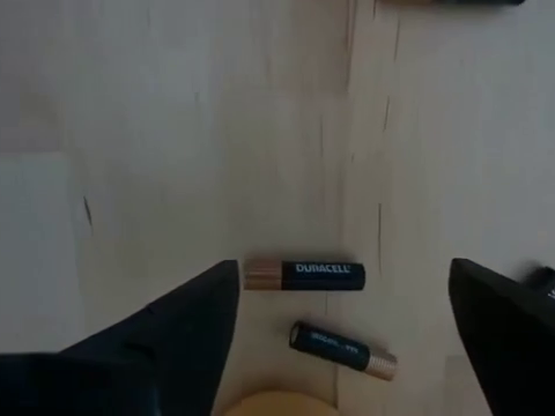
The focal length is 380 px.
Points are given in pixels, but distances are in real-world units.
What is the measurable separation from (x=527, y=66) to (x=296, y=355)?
0.450 ft

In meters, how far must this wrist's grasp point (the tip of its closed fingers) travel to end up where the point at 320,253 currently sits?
0.029

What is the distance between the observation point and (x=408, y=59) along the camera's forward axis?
0.416 feet

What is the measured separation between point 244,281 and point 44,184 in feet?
0.236

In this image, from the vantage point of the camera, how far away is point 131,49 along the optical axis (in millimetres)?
119

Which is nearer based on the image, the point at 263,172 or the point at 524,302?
the point at 524,302

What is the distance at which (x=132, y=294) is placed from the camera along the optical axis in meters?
0.134

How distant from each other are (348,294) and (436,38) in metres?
0.096

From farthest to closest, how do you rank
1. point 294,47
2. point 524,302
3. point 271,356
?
point 271,356
point 294,47
point 524,302

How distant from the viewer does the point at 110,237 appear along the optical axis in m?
0.130

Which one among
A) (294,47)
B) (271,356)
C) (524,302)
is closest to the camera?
(524,302)

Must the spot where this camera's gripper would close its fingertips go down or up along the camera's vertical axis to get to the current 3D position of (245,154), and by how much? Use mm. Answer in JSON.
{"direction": "up", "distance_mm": 37}

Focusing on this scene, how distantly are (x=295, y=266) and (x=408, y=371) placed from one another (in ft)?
0.226

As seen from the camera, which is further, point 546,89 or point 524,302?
point 546,89

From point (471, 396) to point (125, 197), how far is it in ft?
0.528

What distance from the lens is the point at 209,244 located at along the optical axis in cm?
13.3

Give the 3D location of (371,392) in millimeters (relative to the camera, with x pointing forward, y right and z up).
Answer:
(151, 39, -75)

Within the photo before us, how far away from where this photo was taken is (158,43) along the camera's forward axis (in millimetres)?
120

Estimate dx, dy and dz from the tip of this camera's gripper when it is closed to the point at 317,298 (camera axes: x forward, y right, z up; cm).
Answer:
(3.3, -0.2, -1.5)

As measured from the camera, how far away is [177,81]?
0.122 metres

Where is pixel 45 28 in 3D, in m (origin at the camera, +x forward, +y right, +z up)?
(0.117, -0.069, 0.054)

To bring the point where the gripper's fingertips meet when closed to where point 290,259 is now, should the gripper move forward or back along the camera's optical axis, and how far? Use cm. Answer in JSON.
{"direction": "forward", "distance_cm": 2.9}

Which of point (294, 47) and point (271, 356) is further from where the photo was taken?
point (271, 356)

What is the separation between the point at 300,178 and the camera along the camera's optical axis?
0.132 metres

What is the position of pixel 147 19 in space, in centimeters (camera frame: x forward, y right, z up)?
(11.8, -4.0, 5.8)

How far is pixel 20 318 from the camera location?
13.3 cm
